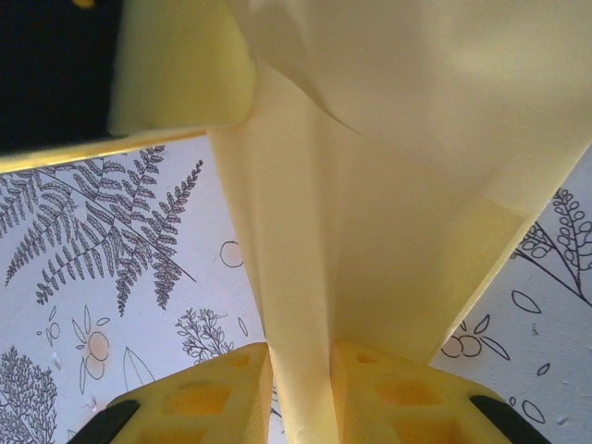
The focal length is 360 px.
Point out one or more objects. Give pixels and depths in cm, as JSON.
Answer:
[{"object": "paper", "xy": [398, 185], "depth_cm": 8.8}]

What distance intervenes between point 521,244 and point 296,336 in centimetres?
5.9

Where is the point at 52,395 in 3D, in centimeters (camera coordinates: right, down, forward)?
(-9.7, 6.8, 14.0)

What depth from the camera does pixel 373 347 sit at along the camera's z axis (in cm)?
9.2

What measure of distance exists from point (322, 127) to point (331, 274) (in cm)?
3.8

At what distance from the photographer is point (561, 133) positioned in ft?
0.25

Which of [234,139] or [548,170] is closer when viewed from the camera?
[548,170]

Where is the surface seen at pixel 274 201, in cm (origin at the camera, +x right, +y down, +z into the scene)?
(-0.7, -0.6, 9.8)

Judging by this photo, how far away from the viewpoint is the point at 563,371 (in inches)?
2.98

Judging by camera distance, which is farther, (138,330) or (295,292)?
(138,330)

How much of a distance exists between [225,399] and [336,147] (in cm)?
6.3

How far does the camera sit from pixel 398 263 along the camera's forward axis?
8.9cm

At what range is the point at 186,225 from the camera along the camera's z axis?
11.5 cm

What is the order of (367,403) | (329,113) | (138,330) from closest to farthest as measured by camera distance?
(367,403) → (329,113) → (138,330)

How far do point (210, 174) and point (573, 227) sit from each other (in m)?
0.09

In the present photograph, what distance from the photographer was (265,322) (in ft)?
0.33

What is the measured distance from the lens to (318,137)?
0.309 feet

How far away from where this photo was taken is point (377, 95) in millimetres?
89
